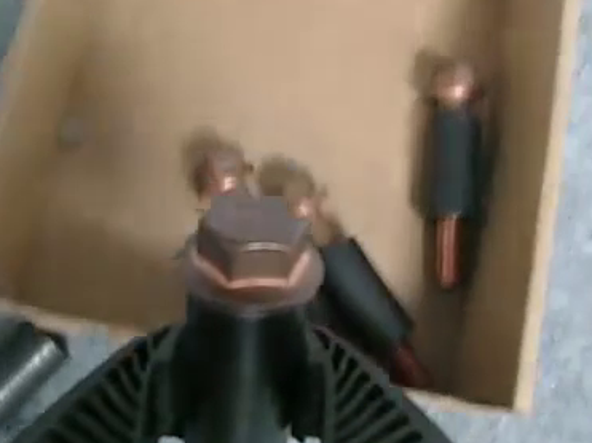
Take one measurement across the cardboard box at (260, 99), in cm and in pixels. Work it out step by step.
Real span ≈ 15.3 cm
Opposite edges: (8, 54), (559, 154)
Apparent span = √((559 - 8)² + (154 - 54)²) = 560 px
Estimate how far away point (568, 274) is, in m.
0.246
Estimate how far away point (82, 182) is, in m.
0.236
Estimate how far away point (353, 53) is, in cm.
25.8
